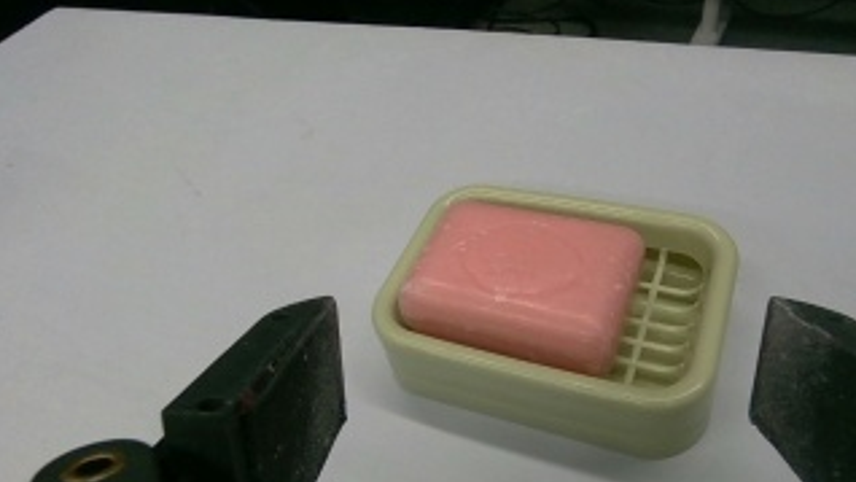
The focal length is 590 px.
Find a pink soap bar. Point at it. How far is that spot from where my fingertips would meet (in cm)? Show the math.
Where the fingertips would meet: at (546, 346), depth ≈ 11.2 cm
Pink soap bar: at (518, 289), depth ≈ 19.5 cm
Ahead = object depth − fingertip depth = 19.5 − 11.2 = 8.3 cm
Right of the fingertips ≈ -0.3 cm
Down from the fingertips ≈ -1.4 cm
Total distance = √(ahead² + right² + down²) = √(8.3² + (-0.3)² + (-1.4)²) = 8.4 cm
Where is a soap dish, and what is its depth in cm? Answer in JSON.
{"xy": [636, 413], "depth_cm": 18.1}
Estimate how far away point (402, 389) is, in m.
0.230
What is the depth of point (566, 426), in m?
0.202
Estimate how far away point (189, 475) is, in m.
0.066
